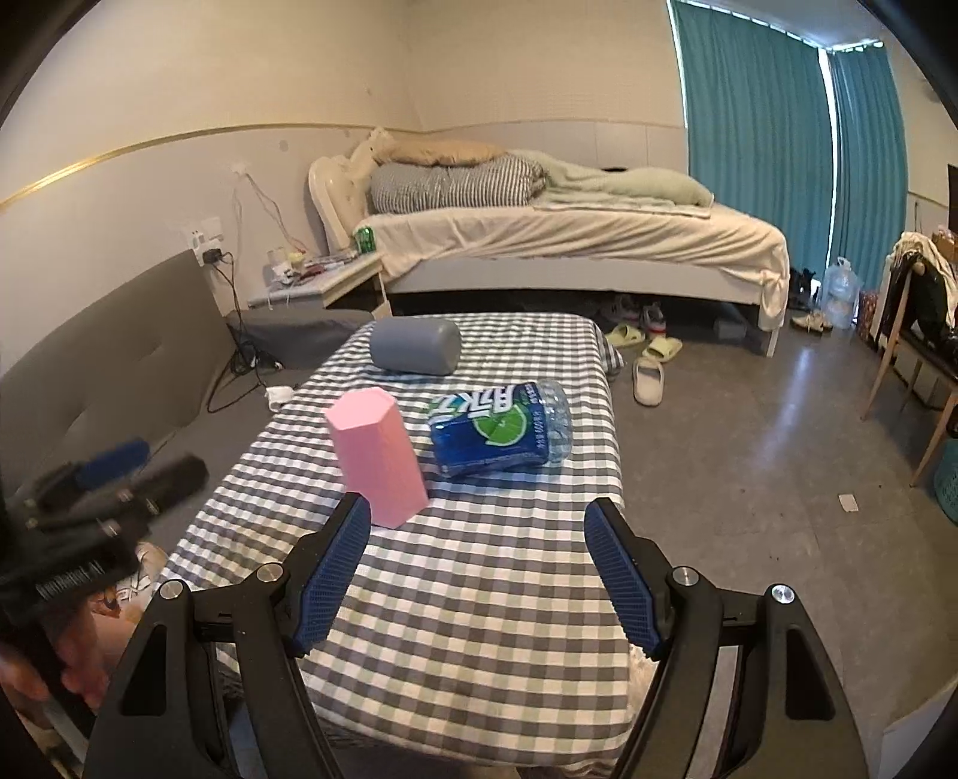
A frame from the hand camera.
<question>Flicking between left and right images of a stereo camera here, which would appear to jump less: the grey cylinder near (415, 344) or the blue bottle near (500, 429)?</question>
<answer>The grey cylinder</answer>
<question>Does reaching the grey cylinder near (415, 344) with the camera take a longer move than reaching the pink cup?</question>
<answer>Yes</answer>
